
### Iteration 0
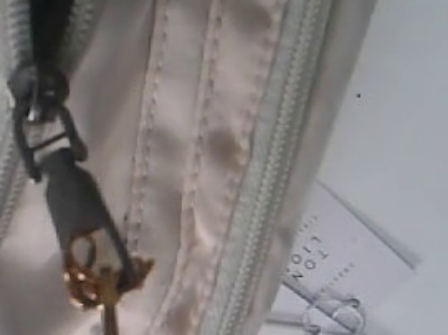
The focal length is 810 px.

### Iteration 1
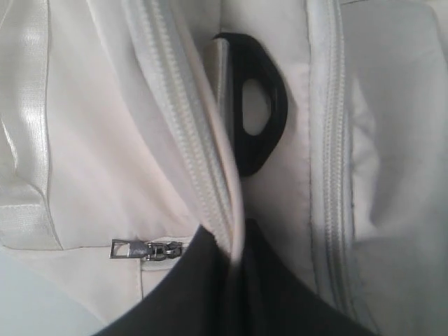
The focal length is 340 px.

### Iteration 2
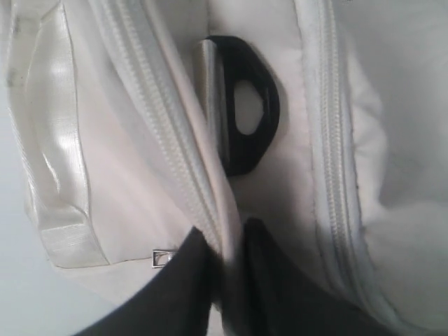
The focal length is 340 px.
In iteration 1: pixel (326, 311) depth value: 7 centimeters
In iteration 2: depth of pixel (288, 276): 8 centimeters
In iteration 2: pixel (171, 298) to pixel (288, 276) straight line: 3 centimeters
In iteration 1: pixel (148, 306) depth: 7 centimeters
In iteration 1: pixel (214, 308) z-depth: 7 centimeters
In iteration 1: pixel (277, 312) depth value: 7 centimeters
